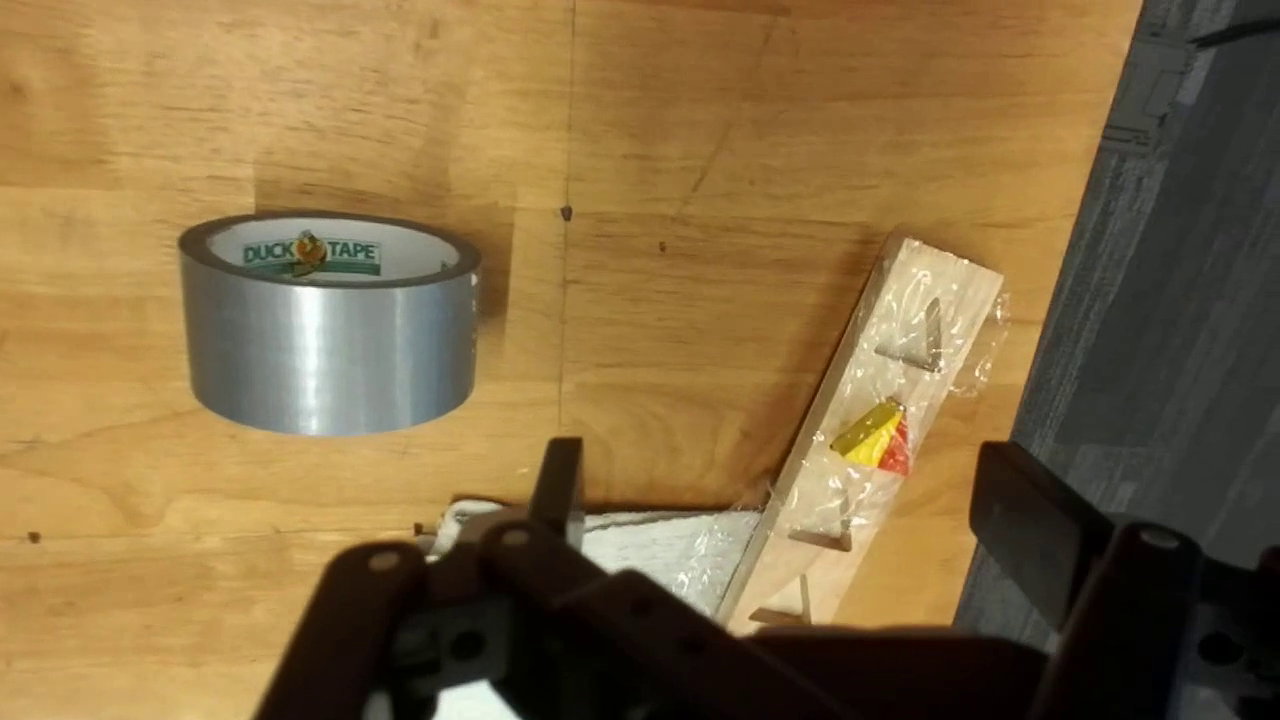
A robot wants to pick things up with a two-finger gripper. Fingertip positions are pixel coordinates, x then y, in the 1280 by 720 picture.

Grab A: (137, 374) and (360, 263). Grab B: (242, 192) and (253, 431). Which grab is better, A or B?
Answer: B

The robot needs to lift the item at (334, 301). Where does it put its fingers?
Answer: [[301, 196], [372, 444]]

